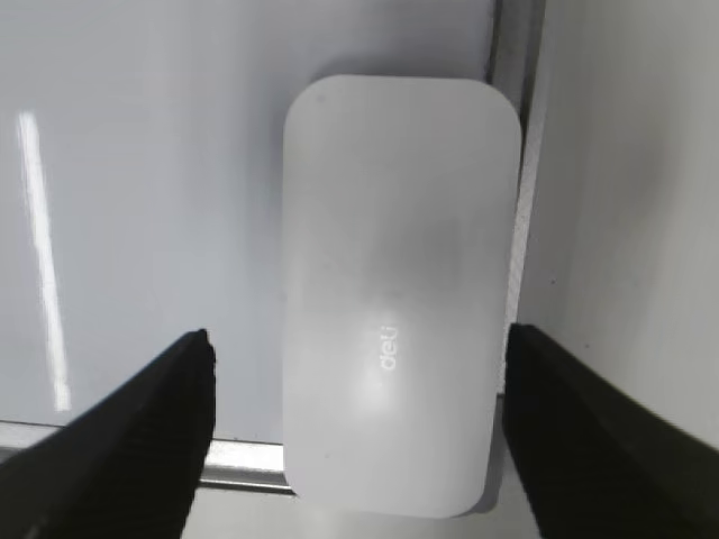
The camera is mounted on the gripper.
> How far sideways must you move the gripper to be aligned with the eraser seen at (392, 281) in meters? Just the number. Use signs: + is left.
-0.010
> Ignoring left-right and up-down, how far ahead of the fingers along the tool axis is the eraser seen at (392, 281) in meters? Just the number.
0.032
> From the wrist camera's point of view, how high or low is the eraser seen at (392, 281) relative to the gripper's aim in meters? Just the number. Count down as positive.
-0.004
